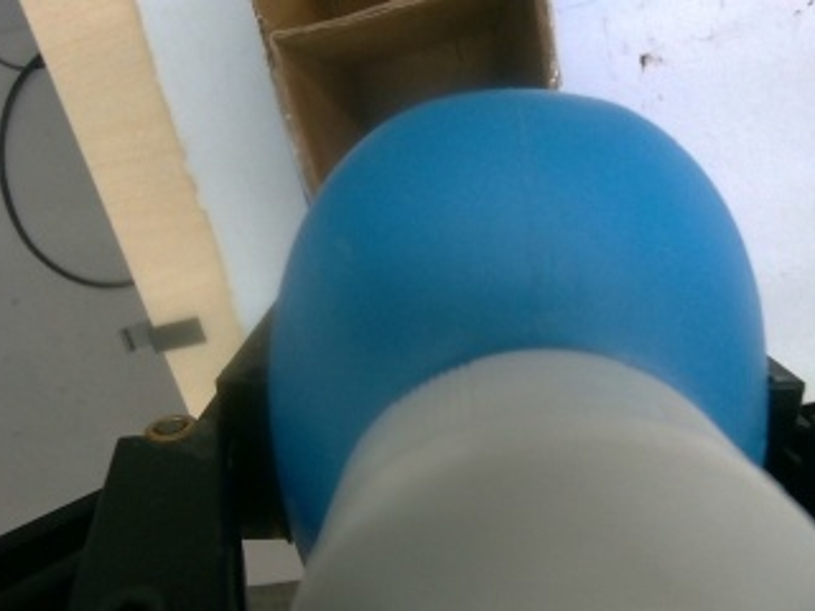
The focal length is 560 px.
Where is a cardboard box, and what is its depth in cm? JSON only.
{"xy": [403, 70], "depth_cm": 35.0}
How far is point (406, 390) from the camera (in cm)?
7.9
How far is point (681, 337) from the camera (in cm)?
8.0
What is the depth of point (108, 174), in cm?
40.2
